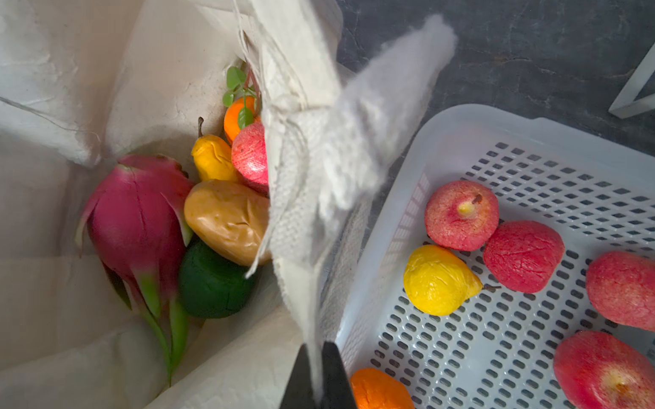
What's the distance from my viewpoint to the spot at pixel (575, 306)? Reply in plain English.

That's 264 mm.

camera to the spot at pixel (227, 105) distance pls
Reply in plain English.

I'd estimate 272 mm.

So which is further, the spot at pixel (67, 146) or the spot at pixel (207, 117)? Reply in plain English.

I'd go with the spot at pixel (207, 117).

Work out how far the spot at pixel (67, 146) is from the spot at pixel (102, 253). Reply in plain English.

About 84 mm.

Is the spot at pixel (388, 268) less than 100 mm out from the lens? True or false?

False

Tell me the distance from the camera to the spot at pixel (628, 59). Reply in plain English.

Approximately 264 mm.

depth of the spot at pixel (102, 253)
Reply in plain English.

Depth: 227 mm.

